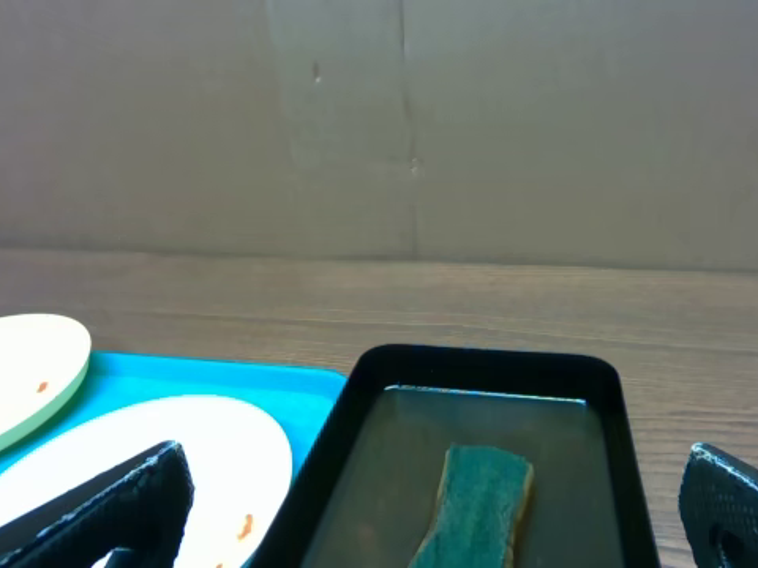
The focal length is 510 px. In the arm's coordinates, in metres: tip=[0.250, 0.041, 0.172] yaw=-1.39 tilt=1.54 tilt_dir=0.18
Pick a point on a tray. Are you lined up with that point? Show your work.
Tray: pixel (431, 396)
Going straight down, the gripper lands: below the picture
Error right in the picture ≈ -0.010 m
Error up in the picture ≈ 0.250 m
Picture right, in the arm's axes = (cos(yaw), sin(yaw)) = (cos(-1.39), sin(-1.39)) = (0.180, -0.984)
Picture up, in the arm's axes = (-sin(yaw), cos(yaw)) = (0.984, 0.180)
Move = error right * picture right + error up * picture up = -0.010 * (0.180, -0.984) + 0.250 * (0.984, 0.180) = (0.244, 0.055) m
Goal = tip + move = (0.250, 0.041) + (0.244, 0.055) = (0.494, 0.096) m
Length of the move = sqrt(0.244^2 + 0.055^2) = 0.250 m
Lined up (within 0.02 m)? 0.250 >= 0.02, so no
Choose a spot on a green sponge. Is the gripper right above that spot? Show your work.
Green sponge: pixel (488, 474)
Going straight down, the gripper lands: below the picture
Error right in the picture ≈ 0.025 m
Error up in the picture ≈ 0.146 m
Picture right, in the arm's axes = (cos(yaw), sin(yaw)) = (cos(-1.39), sin(-1.39)) = (0.180, -0.984)
Picture up, in the arm's axes = (-sin(yaw), cos(yaw)) = (0.984, 0.180)
Move = error right * picture right + error up * picture up = 0.025 * (0.180, -0.984) + 0.146 * (0.984, 0.180) = (0.148, 0.002) m
Goal = tip + move = (0.250, 0.041) + (0.148, 0.002) = (0.398, 0.043) m
Length of the move = sqrt(0.148^2 + 0.002^2) = 0.148 m
Lined up (within 0.02 m)? 0.148 >= 0.02, so no
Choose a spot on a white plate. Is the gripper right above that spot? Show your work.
White plate: pixel (232, 439)
Going straight down, the gripper lands: below the picture
Error right in the picture ≈ -0.148 m
Error up in the picture ≈ 0.199 m
Picture right, in the arm's axes = (cos(yaw), sin(yaw)) = (cos(-1.39), sin(-1.39)) = (0.180, -0.984)
Picture up, in the arm's axes = (-sin(yaw), cos(yaw)) = (0.984, 0.180)
Move = error right * picture right + error up * picture up = -0.148 * (0.180, -0.984) + 0.199 * (0.984, 0.180) = (0.169, 0.181) m
Goal = tip + move = (0.250, 0.041) + (0.169, 0.181) = (0.419, 0.222) m
Length of the move = sqrt(0.169^2 + 0.181^2) = 0.248 m
Lined up (within 0.02 m)? 0.248 >= 0.02, so no
